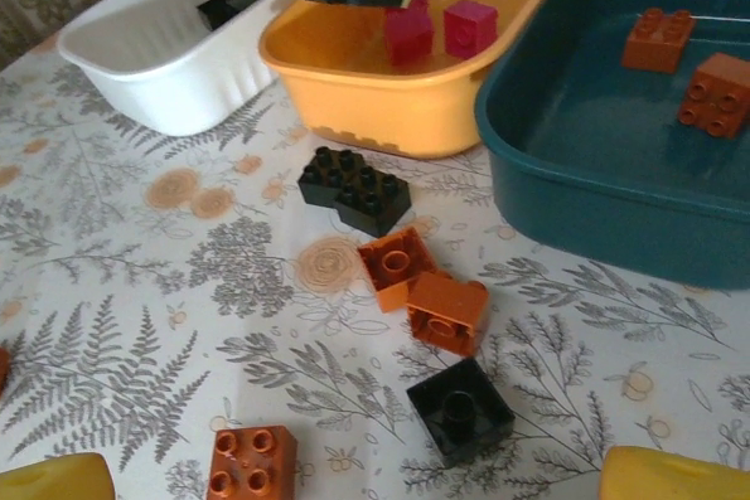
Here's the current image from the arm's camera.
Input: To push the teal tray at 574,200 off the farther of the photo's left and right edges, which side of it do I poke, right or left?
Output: right
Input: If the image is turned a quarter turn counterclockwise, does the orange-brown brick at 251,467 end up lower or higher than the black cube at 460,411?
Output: lower
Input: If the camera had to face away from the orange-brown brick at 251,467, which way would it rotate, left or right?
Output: right
